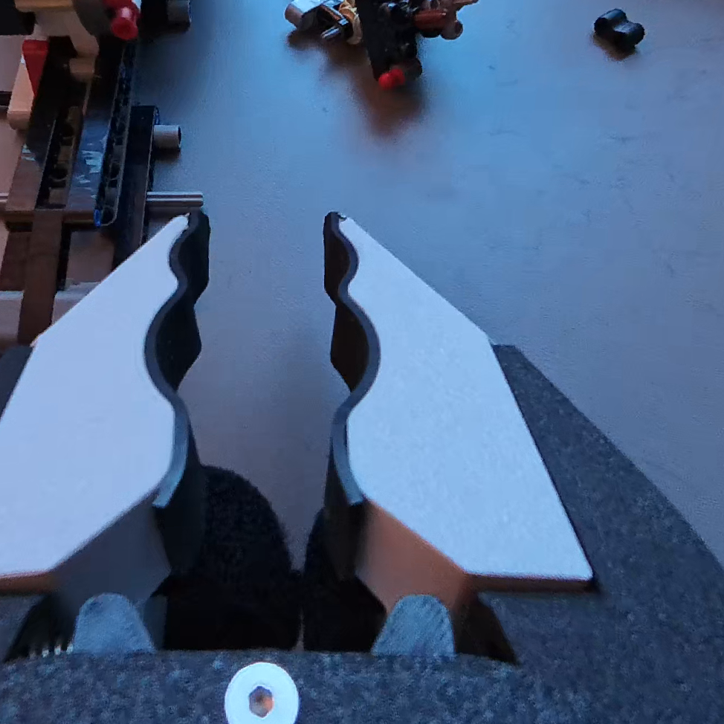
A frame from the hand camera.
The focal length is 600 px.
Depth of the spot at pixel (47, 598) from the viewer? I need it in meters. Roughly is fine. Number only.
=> 0.06
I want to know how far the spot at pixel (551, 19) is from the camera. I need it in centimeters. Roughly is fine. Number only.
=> 22
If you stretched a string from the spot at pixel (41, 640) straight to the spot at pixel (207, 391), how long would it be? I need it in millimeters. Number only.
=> 104
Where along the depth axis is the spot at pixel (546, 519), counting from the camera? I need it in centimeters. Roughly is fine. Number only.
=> 8
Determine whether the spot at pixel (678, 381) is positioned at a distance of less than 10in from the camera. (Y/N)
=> Y
